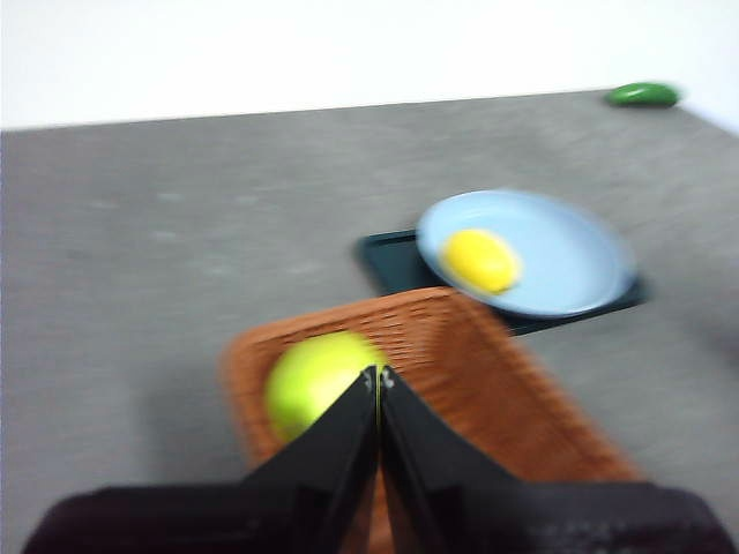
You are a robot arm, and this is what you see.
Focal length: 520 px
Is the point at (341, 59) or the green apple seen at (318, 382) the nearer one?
The green apple seen at (318, 382) is closest.

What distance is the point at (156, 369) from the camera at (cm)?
Approximately 40.3 centimeters.

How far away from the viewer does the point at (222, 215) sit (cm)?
About 57.4 centimeters.

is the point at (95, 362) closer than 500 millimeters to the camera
Yep

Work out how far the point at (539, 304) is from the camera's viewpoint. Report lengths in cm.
It's roughly 51.0 centimeters from the lens.

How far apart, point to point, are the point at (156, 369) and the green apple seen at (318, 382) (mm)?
They're about 165 millimeters apart.

